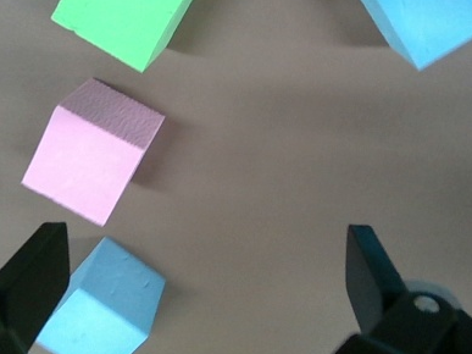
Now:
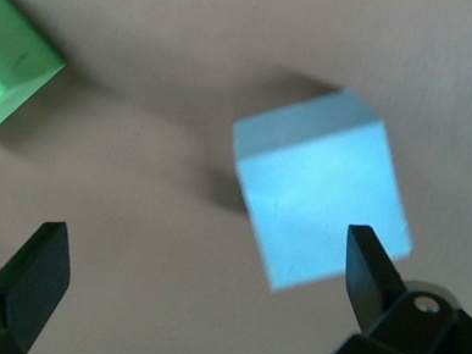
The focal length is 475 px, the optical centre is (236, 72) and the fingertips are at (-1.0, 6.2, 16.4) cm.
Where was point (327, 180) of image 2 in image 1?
out of view
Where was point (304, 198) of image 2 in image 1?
out of view
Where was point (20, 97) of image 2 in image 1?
out of view
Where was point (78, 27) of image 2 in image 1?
out of view
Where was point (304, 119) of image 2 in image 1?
out of view
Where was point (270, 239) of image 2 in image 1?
[406, 31]
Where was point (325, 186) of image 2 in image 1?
out of view
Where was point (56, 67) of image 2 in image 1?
out of view
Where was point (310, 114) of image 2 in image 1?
out of view
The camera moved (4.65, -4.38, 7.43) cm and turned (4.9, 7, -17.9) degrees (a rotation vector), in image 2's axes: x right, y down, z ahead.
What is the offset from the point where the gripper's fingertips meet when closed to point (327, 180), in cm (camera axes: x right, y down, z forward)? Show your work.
Same point in image 1: out of view, so can't triangulate
Estimated depth ≈ 18.9 cm
Right of the camera = (x - centre x) × depth / focal length = (327 - 236) × 18.9 / 475 = 3.6 cm
Down from the camera = (y - centre y) × depth / focal length = (180 - 72) × 18.9 / 475 = 4.3 cm
From the fingertips = (right, down, depth) - fingertips = (3.6, 4.3, 18.9) - (-1.0, 6.2, 16.4) = (4.6, -1.9, 2.5) cm
Between the fingers? no
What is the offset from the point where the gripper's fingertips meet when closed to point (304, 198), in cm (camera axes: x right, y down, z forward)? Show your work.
Same point in image 1: out of view, so can't triangulate
Estimated depth ≈ 19.1 cm
Right of the camera = (x - centre x) × depth / focal length = (304 - 236) × 19.1 / 475 = 2.7 cm
Down from the camera = (y - centre y) × depth / focal length = (198 - 72) × 19.1 / 475 = 5.1 cm
From the fingertips = (right, down, depth) - fingertips = (2.7, 5.1, 19.1) - (-1.0, 6.2, 16.4) = (3.7, -1.1, 2.7) cm
Between the fingers? no
